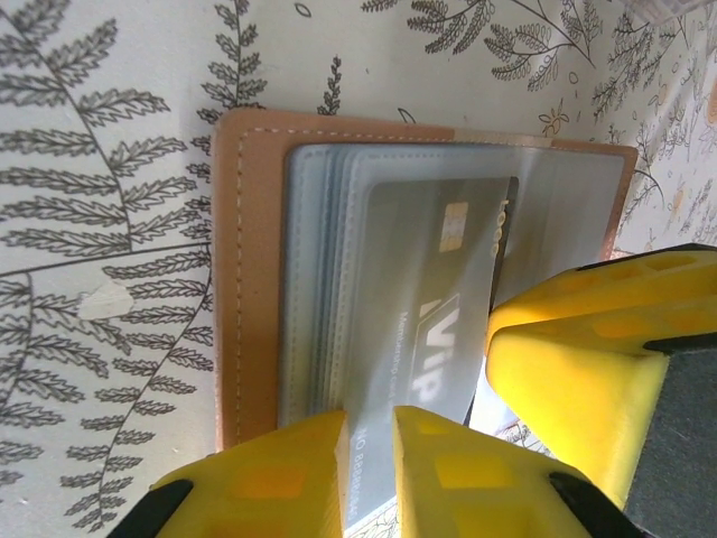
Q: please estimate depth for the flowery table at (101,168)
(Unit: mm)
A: Approximately 61 millimeters.
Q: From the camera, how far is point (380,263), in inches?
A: Approximately 3.4 inches.
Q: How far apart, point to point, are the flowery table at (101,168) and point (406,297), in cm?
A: Approximately 6.2 centimeters.
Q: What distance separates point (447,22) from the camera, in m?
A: Approximately 0.095 meters.
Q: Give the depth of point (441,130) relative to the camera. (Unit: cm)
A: Approximately 10.3 centimeters.
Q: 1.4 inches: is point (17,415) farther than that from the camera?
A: Yep.
